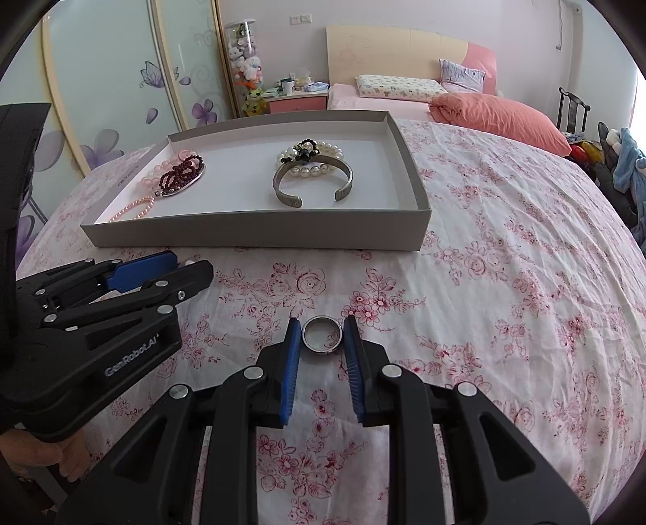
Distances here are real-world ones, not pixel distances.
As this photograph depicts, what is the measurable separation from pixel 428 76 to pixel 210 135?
6.818 feet

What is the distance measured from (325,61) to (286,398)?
88.54 inches

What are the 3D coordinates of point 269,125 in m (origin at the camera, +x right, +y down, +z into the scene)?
(-0.070, -0.179, 0.287)

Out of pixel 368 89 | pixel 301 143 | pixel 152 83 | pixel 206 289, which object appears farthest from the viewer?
pixel 368 89

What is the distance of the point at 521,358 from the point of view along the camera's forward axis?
102 mm

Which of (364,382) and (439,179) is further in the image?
(439,179)

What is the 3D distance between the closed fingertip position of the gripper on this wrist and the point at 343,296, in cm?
2.4

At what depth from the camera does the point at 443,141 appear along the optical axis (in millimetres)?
278

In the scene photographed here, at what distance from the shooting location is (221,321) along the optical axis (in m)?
0.136

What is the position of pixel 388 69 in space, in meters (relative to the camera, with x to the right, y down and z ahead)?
(0.533, -1.552, 1.513)

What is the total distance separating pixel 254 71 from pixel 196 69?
49.7 cm

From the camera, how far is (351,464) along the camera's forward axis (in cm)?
8.4

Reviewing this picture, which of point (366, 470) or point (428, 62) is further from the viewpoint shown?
point (428, 62)

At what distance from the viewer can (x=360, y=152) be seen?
9.84 inches

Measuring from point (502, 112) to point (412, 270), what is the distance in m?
1.164

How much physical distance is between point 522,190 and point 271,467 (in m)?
0.325

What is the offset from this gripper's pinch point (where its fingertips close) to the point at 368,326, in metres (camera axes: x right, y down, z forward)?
(0.024, -0.002, 0.000)

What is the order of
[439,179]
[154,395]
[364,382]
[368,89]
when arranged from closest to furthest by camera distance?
[364,382] < [154,395] < [439,179] < [368,89]

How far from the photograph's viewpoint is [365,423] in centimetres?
6.5

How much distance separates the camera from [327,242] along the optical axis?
158mm

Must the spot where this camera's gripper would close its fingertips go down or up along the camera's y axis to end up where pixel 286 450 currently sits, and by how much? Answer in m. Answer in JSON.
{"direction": "down", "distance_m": 0.050}

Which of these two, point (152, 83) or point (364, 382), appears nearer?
point (364, 382)

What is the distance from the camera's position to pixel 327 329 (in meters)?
0.128

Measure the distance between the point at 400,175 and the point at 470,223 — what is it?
0.075 metres

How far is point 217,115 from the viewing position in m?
1.628

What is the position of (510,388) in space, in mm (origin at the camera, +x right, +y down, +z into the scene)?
(102, 69, 93)

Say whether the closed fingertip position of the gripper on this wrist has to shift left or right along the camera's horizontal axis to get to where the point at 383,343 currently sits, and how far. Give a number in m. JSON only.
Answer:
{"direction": "right", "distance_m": 0.030}
